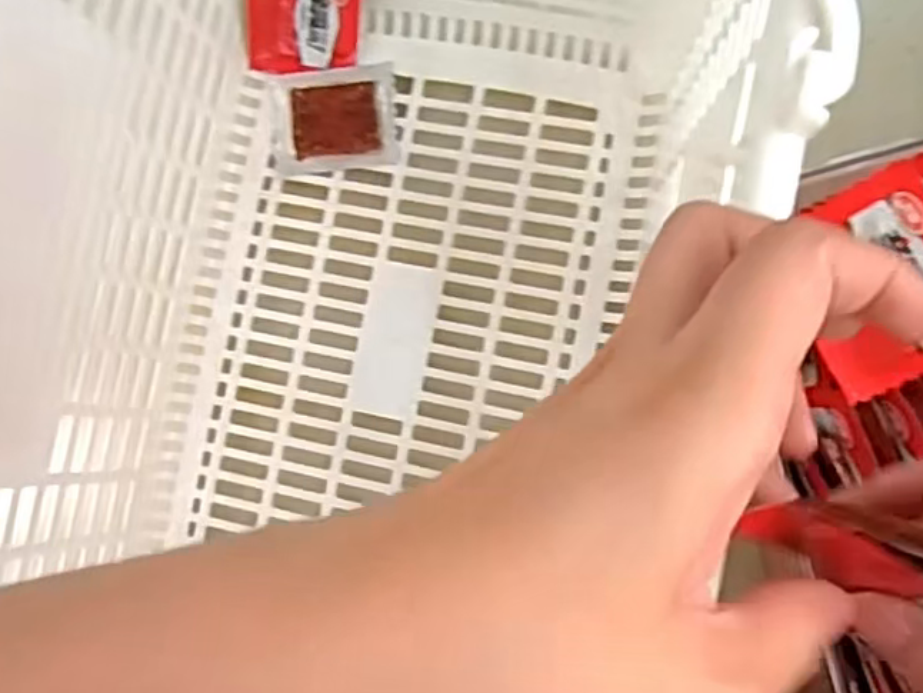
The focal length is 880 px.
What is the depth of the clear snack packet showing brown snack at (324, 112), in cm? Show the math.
Edges: (275, 129), (395, 113)
Actual size ≈ 6.9 cm
Size in the image = sqrt((395 - 275)^2 + (129 - 113)^2) = 121 px
Depth = focal length * actual size / size in the image = 880 * 6.9 / 121 = 50.2 cm
